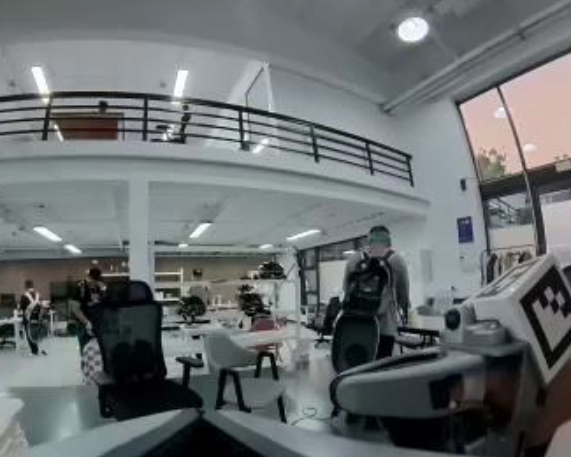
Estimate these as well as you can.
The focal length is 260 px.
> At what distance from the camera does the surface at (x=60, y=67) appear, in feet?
The estimated depth of the surface at (x=60, y=67) from the camera is 10.8 ft.
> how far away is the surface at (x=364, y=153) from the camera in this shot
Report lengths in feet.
The distance between the lens and the surface at (x=364, y=153) is 17.4 ft.
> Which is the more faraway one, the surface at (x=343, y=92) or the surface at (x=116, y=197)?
Of the surface at (x=343, y=92) and the surface at (x=116, y=197), the one farther from the camera is the surface at (x=343, y=92).
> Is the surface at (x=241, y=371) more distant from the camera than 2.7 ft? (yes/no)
Yes.
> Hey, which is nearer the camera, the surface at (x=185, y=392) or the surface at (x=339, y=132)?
Depth-wise, of the surface at (x=185, y=392) and the surface at (x=339, y=132), the nearer is the surface at (x=185, y=392).
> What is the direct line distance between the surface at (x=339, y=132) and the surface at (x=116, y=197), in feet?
A string stretched from the surface at (x=339, y=132) to the surface at (x=116, y=197) would measure 13.0 ft.
